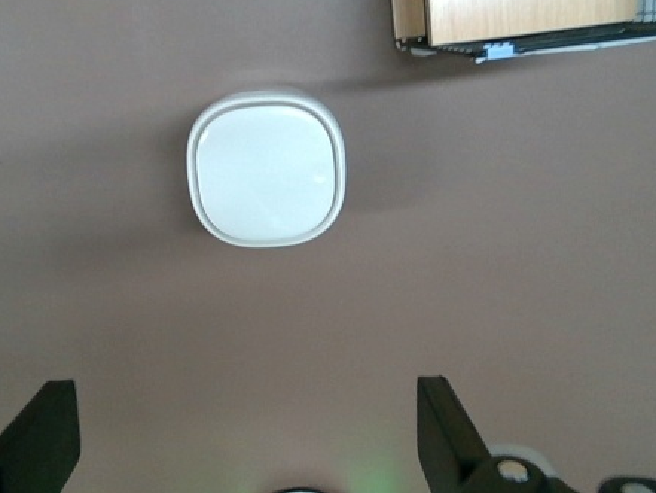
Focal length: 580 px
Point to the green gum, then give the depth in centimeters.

I don't see any green gum in this image.

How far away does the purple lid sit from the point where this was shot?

The camera can't see the purple lid from here.

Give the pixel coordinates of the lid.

(265, 167)

